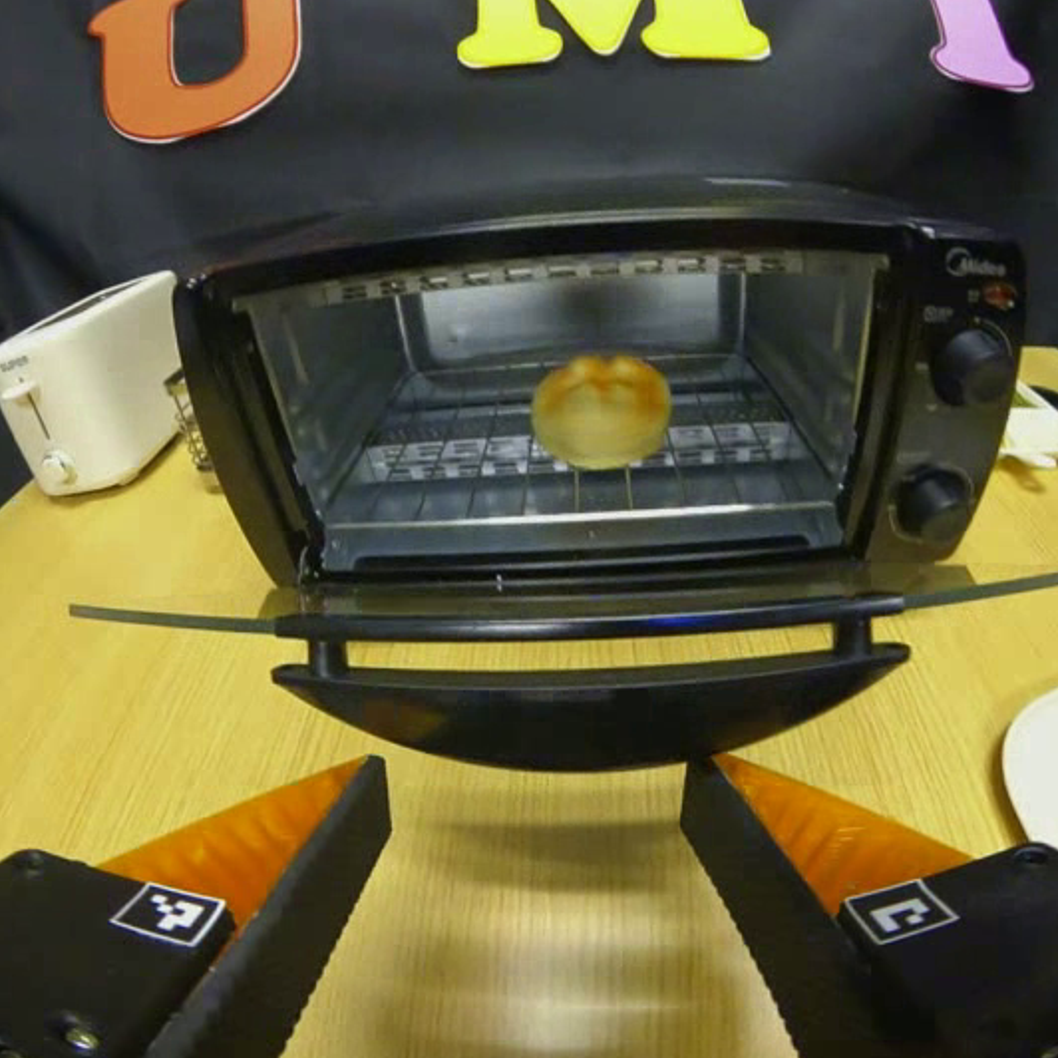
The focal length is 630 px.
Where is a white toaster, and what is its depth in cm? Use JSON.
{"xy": [80, 370], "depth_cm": 36.2}
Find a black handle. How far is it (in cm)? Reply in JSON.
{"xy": [593, 718], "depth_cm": 11.1}
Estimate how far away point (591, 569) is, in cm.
26.1
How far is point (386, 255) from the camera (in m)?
0.185
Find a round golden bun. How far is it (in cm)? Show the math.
Pixel: (601, 396)
Edges: (531, 411), (669, 411)
Size in pixels = 669 - 531 = 138 px
Actual size ~ 6.4 cm
Distance from the camera = focal length * actual size / size in pixels = 630 * 6.4 / 138 = 29.2 cm
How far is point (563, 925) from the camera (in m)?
0.150
